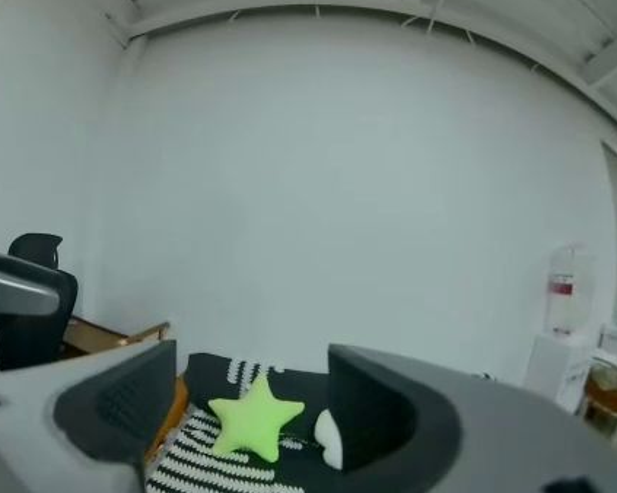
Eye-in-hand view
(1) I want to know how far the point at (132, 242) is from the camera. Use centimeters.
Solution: Maybe 91.6 centimeters.
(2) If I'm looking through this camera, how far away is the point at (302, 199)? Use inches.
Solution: The point at (302, 199) sits about 38.7 inches away.
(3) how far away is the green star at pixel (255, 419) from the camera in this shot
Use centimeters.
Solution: It's 69.8 centimeters away.
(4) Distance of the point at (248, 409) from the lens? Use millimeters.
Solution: About 718 millimeters.
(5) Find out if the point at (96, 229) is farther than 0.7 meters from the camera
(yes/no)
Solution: Yes
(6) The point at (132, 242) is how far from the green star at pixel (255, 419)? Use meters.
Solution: About 1.026 meters, straight-line.
